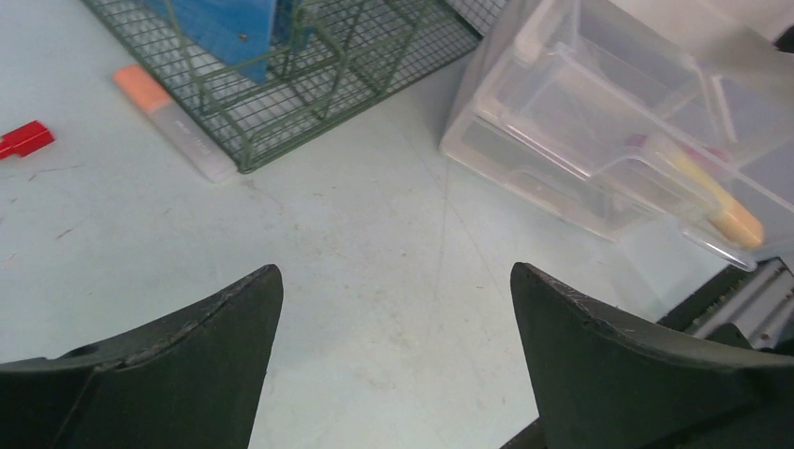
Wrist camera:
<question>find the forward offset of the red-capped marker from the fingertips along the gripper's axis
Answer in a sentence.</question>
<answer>In the pointing direction, the distance still to close between the jaws and the red-capped marker is 136 mm.</answer>
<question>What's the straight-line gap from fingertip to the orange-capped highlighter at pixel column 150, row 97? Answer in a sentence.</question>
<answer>From the fingertips, the distance to the orange-capped highlighter comes to 276 mm.</answer>
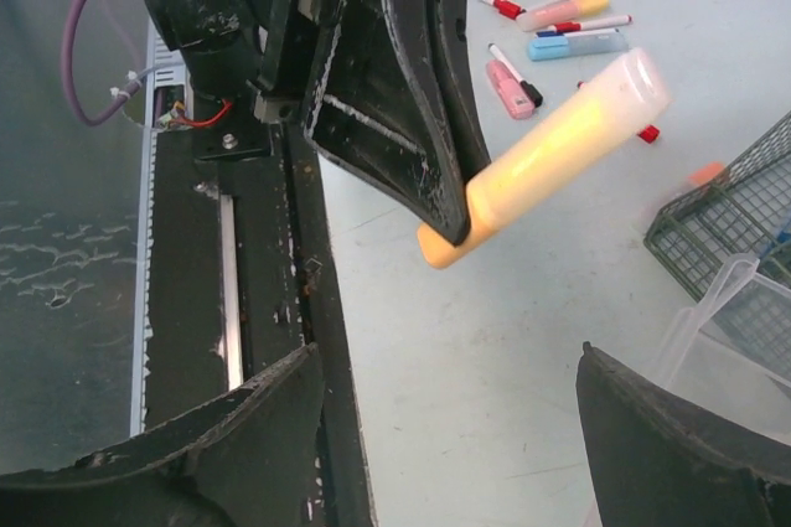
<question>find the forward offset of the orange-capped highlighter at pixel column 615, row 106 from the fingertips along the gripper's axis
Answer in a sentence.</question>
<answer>In the pointing direction, the distance still to close between the jaws and the orange-capped highlighter at pixel column 615, row 106 is 67 mm.</answer>
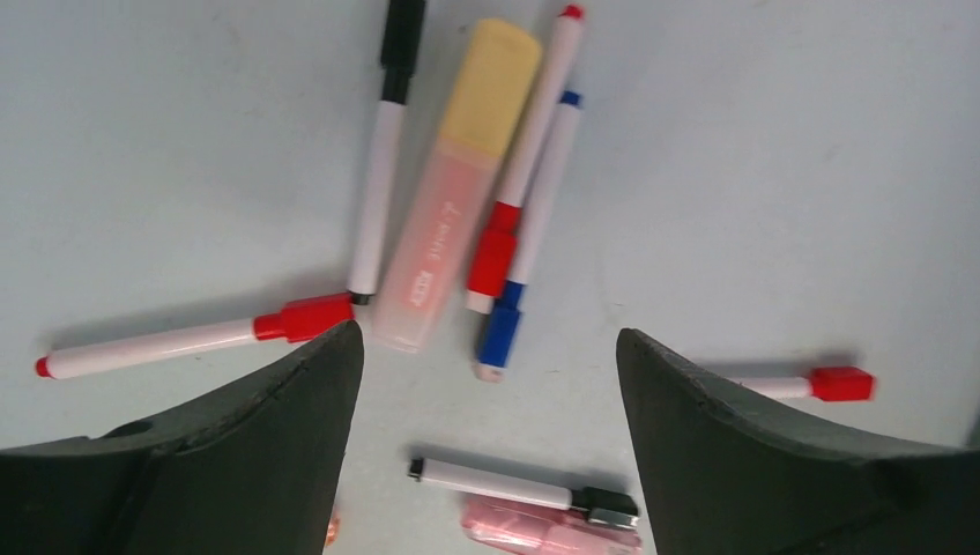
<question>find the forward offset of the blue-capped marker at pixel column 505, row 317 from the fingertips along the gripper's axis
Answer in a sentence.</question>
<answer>In the pointing direction, the distance still to close between the jaws and the blue-capped marker at pixel column 505, row 317 is 25 mm.</answer>
